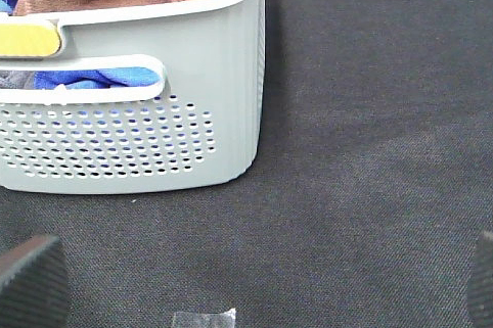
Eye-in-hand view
> Tell me the sideways distance I'd have to cover to line up with the grey perforated plastic basket at [148, 131].
Left by 82 millimeters.
> tcp to the grey perforated plastic basket at [148, 131] along the approach axis, how far
237 millimeters.
